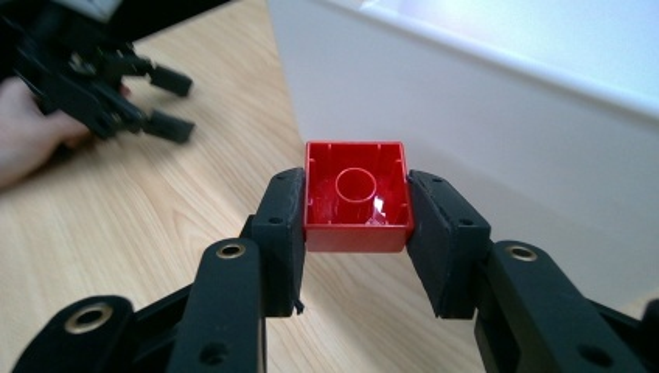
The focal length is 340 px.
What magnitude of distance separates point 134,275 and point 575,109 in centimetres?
26.5

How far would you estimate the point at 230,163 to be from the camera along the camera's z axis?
299 millimetres

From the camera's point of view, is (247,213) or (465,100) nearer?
(465,100)

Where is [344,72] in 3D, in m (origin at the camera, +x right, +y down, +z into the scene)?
(0.008, -0.059, 0.174)

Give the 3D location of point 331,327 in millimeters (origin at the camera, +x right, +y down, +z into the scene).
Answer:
(2, 84, 201)

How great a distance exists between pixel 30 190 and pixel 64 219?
0.06 metres

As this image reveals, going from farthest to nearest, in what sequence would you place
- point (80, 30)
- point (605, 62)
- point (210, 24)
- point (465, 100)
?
point (210, 24) > point (80, 30) > point (605, 62) > point (465, 100)

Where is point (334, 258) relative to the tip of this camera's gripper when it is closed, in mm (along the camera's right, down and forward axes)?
(-5, 43, 117)

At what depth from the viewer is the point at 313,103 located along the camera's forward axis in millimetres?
226

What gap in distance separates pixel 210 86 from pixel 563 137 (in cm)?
36.1

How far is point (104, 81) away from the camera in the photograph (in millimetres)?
305

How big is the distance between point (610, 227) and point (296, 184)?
108 mm

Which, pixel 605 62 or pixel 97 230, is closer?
pixel 605 62

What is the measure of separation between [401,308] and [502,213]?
90 millimetres

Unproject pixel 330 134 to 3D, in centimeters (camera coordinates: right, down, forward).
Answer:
(0.1, -3.6, 23.3)

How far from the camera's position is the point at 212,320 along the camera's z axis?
0.173 feet

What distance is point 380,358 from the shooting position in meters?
0.19

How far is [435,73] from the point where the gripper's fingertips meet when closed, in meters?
0.06

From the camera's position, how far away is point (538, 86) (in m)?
0.10

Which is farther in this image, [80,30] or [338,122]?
[80,30]

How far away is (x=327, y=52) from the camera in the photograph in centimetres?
17.6

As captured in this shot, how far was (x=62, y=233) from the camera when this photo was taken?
268 millimetres

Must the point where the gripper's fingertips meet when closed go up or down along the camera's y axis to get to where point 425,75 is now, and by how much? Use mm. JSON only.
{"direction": "up", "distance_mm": 50}

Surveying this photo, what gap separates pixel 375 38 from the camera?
0.14 meters

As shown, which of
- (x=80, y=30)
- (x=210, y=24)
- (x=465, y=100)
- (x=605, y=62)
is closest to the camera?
(x=465, y=100)

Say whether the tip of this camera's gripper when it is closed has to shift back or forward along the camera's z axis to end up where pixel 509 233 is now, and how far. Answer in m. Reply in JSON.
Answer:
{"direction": "forward", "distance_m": 0.037}

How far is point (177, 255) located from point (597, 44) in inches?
12.95
